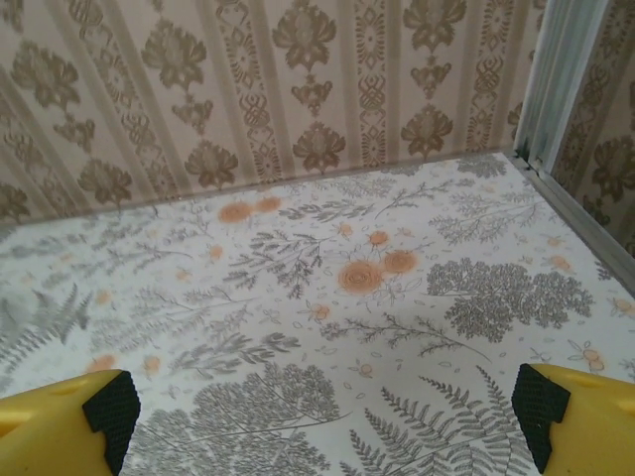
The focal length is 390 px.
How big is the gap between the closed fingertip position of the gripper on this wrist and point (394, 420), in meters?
0.198

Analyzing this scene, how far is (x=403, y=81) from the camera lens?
1.496 ft

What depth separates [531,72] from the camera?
46.2cm

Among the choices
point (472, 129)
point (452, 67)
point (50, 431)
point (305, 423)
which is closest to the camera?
point (50, 431)

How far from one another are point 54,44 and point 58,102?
0.064 m

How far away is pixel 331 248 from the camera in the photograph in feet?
1.297

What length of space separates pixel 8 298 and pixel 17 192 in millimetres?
175

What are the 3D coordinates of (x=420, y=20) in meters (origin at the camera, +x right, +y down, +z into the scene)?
(0.108, -0.235, 0.414)

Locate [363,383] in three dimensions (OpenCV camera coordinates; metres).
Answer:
(0.032, 0.107, 0.285)

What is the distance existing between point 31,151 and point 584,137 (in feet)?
2.150

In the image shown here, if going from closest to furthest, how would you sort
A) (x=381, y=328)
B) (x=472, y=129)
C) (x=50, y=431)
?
1. (x=50, y=431)
2. (x=381, y=328)
3. (x=472, y=129)

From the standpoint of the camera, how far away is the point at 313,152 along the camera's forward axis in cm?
50.4

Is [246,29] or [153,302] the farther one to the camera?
[246,29]

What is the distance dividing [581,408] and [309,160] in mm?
464

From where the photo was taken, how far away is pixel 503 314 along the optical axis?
31.4 centimetres

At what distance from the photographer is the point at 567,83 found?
1.434 ft

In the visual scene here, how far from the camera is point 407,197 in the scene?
1.453ft

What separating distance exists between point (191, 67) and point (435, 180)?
0.997 feet

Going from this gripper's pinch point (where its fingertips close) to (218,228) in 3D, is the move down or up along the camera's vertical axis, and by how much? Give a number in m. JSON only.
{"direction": "up", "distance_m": 0.046}

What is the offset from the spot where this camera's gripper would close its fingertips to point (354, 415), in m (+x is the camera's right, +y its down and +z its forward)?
(0.023, 0.088, 0.176)

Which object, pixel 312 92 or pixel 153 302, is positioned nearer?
pixel 153 302

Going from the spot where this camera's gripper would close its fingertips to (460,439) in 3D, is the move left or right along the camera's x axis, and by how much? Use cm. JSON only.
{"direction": "right", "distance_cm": 9.0}

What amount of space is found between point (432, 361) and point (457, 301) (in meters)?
0.063

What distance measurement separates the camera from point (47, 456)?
65 millimetres

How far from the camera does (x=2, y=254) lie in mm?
450

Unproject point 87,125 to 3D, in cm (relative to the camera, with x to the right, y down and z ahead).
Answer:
(-27.2, -13.2, 44.9)

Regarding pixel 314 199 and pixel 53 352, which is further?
pixel 314 199
